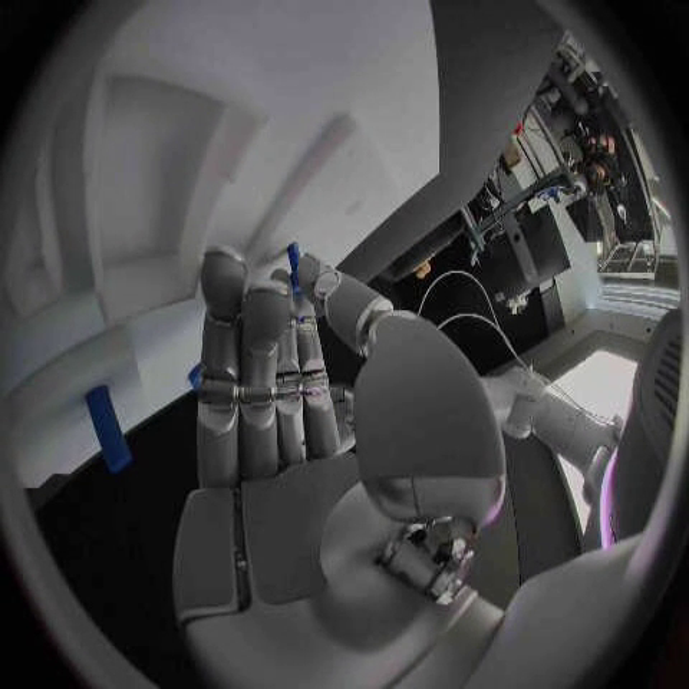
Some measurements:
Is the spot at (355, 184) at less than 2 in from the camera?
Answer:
no
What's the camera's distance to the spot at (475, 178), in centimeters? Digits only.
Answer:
25.7
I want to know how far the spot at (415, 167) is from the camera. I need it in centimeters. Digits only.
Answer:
13.0
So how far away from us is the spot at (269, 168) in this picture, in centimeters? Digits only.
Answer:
6.4
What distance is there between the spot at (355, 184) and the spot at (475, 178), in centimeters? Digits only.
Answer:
33.2
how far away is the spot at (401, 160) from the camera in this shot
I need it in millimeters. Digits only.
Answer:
111
